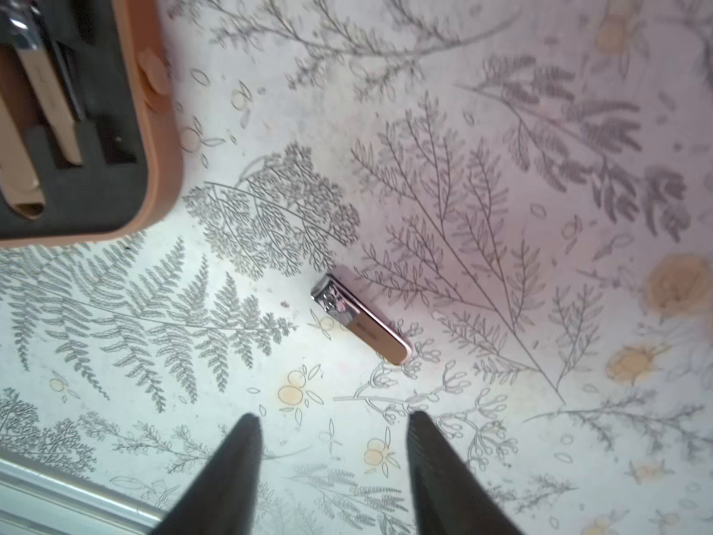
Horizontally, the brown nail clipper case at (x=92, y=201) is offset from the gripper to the left.
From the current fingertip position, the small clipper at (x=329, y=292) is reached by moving zero centimetres left, two centimetres up and five centimetres forward.
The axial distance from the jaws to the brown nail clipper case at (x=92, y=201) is five centimetres.
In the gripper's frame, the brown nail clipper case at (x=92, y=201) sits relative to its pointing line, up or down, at five centimetres up.
